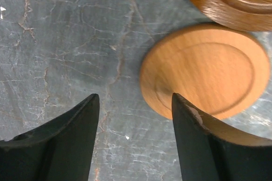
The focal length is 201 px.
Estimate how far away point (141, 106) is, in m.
0.173
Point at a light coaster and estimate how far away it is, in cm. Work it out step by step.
Position in the image: (211, 70)
Endpoints: (139, 70), (270, 72)
Size in pixels = √((270 − 139)² + (72 − 70)²) = 131 px
Real size ≈ 8.8 cm
Depth = focal length × real size ÷ size in pixels = 201 × 8.8 ÷ 131 = 13.5 cm
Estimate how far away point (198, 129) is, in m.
0.084
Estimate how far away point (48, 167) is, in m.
0.063
